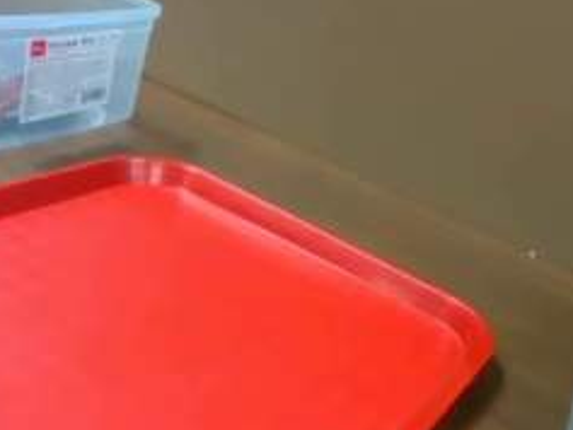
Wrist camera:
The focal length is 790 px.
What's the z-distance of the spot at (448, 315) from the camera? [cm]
Close to 48.9 centimetres.
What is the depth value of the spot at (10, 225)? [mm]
Looks like 503 millimetres.
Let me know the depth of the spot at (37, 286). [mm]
Its depth is about 455 millimetres.
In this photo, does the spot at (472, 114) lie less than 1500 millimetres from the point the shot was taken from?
Yes.
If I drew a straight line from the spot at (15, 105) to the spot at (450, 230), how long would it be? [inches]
Approximately 12.8 inches.
